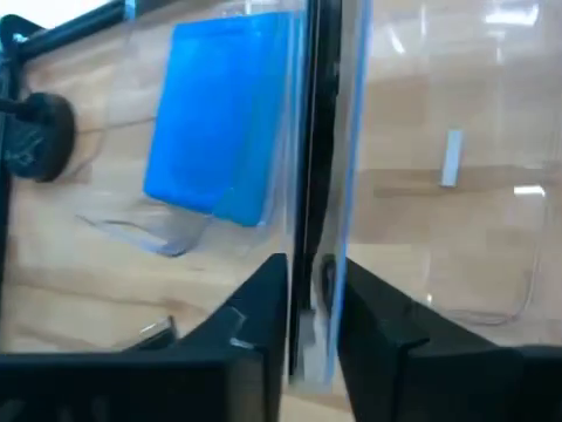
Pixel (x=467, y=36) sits 28 cm from the camera.
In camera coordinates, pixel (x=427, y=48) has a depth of 30 cm.
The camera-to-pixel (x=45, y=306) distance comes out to 52 cm.
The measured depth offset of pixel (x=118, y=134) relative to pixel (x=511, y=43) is 21 cm.
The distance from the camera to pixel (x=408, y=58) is 30 cm.
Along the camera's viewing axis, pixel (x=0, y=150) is 59 cm out.
